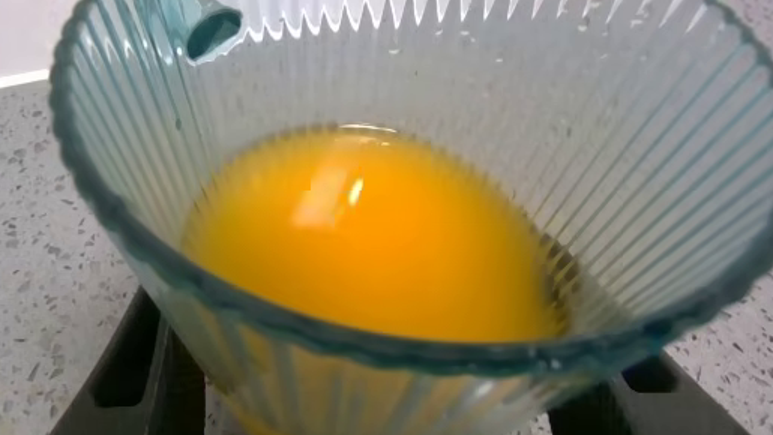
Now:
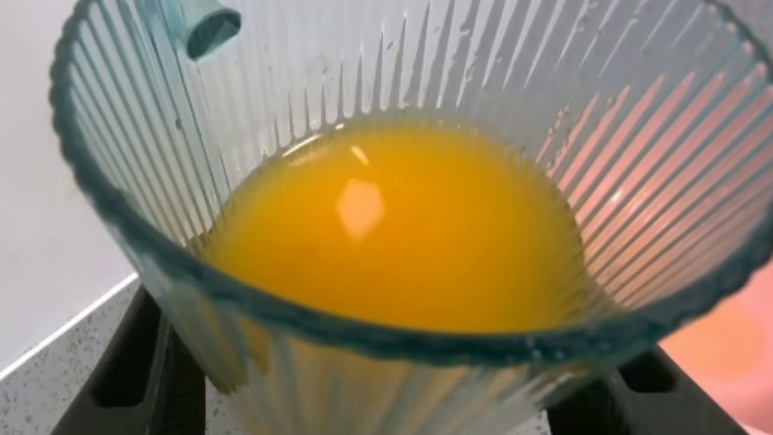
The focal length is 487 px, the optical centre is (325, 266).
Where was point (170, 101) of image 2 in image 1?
moved
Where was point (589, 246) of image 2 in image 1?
moved
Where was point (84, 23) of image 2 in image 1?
on the gripper
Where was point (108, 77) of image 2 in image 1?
moved
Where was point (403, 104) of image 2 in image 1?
out of view
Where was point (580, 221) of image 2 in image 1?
moved
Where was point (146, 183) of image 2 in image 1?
moved
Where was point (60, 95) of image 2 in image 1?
on the gripper
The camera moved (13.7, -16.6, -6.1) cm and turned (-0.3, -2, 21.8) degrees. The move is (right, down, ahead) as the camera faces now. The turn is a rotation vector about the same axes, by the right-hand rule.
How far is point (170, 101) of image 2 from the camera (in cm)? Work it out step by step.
Match in image 1: it moved, so can't triangulate
Depth: about 9.0 cm
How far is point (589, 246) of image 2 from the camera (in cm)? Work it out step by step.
Match in image 1: it moved, so can't triangulate
Depth: about 9.3 cm
